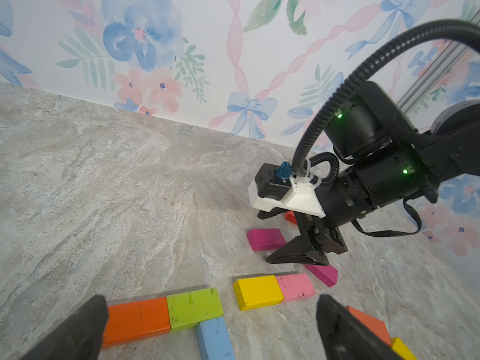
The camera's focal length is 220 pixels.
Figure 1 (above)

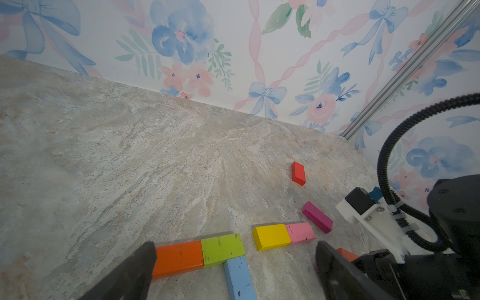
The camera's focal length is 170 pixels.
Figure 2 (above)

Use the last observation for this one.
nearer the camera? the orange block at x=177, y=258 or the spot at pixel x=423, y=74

The orange block at x=177, y=258.

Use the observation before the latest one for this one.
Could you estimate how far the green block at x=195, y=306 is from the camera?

22.5 cm.

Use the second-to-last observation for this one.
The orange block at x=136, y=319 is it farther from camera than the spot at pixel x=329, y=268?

Nope.

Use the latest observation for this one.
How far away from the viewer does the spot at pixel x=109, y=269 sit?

18.1 cm.

